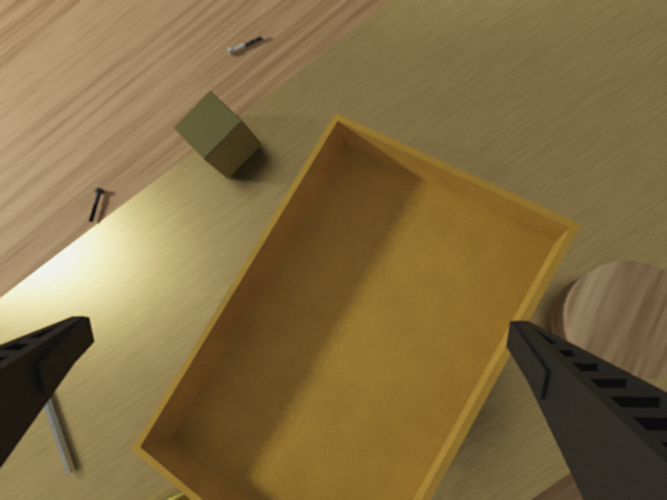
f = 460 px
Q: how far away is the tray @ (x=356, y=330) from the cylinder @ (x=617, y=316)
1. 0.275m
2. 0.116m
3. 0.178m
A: 2
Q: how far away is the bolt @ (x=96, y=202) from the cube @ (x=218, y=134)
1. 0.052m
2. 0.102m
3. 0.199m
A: 2
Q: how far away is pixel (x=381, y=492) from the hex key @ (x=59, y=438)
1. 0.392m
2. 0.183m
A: 2
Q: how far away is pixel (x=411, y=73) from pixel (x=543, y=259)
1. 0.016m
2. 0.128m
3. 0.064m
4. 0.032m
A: 2
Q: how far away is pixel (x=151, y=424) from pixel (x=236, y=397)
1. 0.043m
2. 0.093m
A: 1
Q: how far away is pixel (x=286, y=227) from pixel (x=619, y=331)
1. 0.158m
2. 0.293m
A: 1
